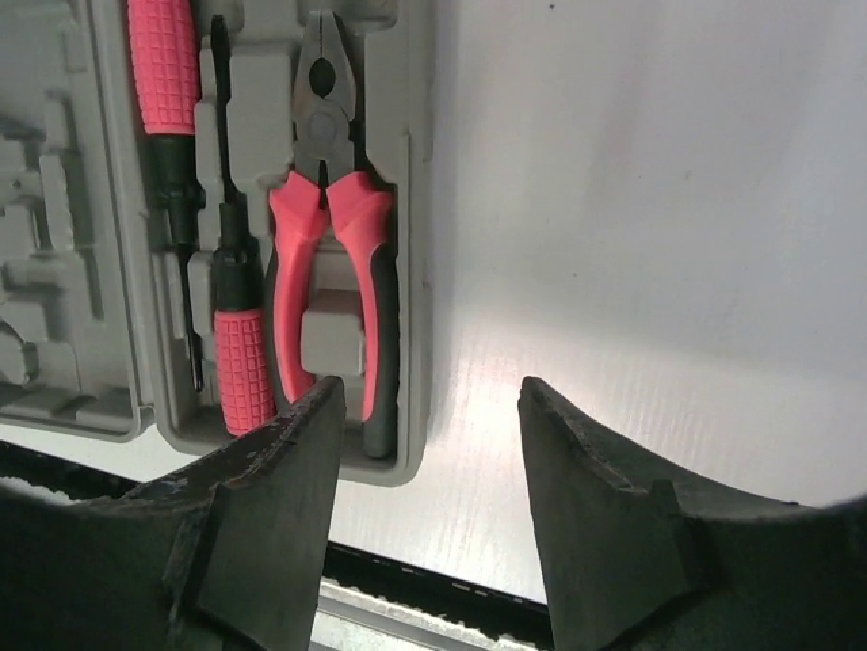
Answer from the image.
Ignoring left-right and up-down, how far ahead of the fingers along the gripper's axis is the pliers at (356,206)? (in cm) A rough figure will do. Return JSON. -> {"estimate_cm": 7}
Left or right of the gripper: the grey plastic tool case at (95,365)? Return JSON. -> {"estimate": "left"}
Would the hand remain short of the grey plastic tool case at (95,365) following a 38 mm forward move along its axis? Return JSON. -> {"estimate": true}
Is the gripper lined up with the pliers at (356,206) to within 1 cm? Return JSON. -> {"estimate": false}
